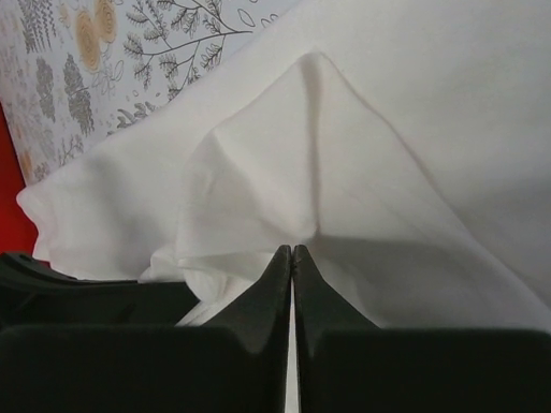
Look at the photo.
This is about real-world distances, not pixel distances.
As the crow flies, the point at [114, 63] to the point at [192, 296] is 15 cm.
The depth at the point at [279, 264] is 12 cm.
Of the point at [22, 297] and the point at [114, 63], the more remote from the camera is the point at [114, 63].
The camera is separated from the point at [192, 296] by 23 cm.
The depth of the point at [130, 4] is 23 cm.
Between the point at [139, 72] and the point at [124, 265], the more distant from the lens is the point at [124, 265].
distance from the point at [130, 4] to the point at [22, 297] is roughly 17 cm
